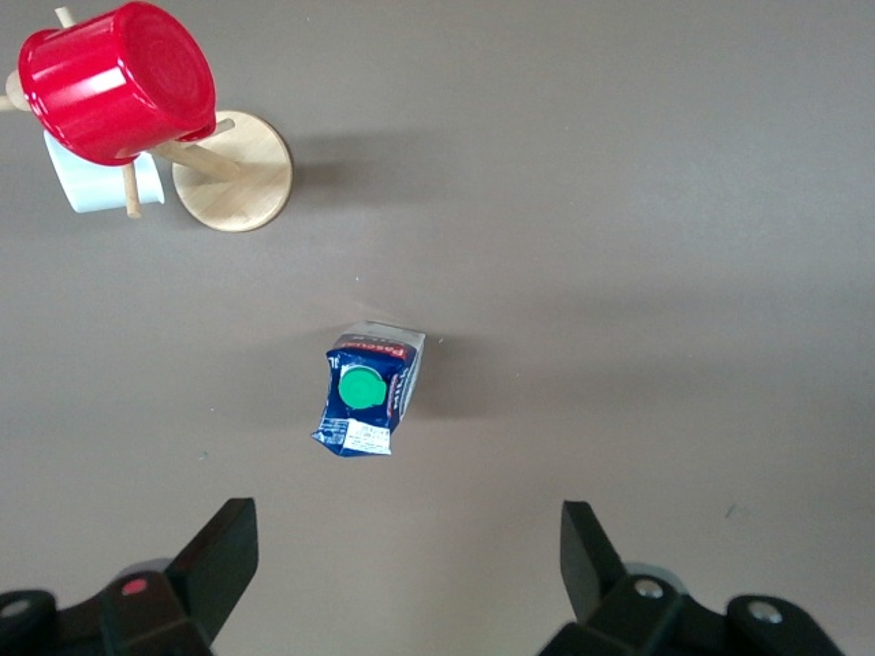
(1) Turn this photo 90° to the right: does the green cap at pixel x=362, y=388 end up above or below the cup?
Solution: Below.
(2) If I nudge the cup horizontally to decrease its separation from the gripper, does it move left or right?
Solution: Right.
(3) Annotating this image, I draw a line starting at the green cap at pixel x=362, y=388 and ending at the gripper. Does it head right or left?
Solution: Right.
